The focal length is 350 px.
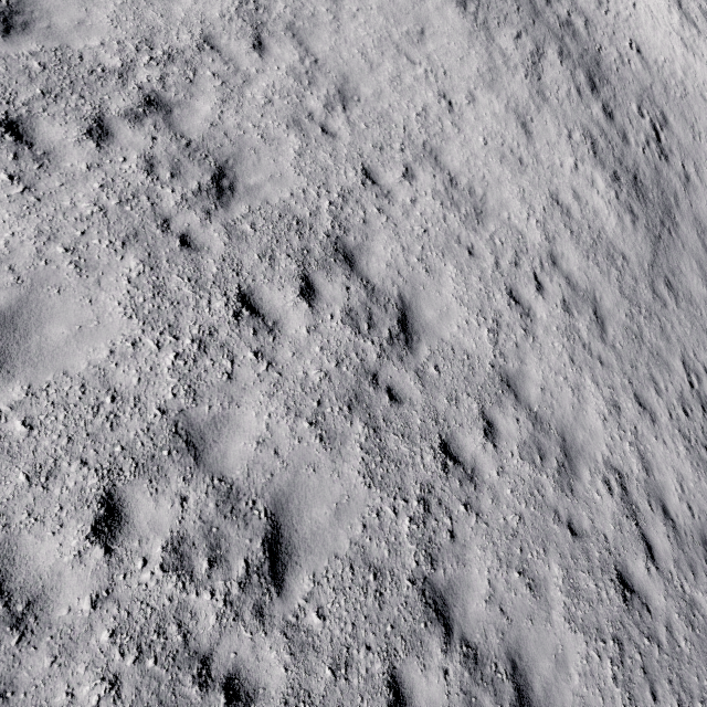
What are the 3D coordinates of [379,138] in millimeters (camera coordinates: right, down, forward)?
(593, -4910, 8078)

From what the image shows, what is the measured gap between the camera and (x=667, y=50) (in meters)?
17.3

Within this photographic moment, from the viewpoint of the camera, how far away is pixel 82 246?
492cm

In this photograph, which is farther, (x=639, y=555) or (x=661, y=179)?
(x=661, y=179)

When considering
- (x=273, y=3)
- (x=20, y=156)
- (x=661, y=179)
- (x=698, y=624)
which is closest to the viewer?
(x=20, y=156)

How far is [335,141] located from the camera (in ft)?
24.7

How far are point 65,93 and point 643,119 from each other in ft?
61.2

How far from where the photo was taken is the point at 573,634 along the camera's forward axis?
5.59 m

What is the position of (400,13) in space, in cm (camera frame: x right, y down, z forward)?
(131, -946, 984)

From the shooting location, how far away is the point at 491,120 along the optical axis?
9.92 meters

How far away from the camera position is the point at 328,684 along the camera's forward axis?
4.17 m

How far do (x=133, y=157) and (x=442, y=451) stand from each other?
6974 millimetres

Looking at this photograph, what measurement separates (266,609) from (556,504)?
5221 mm

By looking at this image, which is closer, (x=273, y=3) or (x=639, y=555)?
(x=639, y=555)

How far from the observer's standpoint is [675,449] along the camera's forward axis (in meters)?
8.39

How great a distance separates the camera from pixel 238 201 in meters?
6.17

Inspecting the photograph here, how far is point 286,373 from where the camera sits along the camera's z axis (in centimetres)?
537

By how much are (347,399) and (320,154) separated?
202 inches

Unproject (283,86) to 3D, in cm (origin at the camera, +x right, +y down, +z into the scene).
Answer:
(-148, -564, 747)

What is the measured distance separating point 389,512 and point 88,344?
467 centimetres

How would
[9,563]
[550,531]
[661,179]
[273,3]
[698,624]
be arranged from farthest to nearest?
1. [661,179]
2. [273,3]
3. [698,624]
4. [550,531]
5. [9,563]

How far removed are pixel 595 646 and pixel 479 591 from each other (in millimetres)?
2327

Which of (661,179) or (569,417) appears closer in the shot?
(569,417)
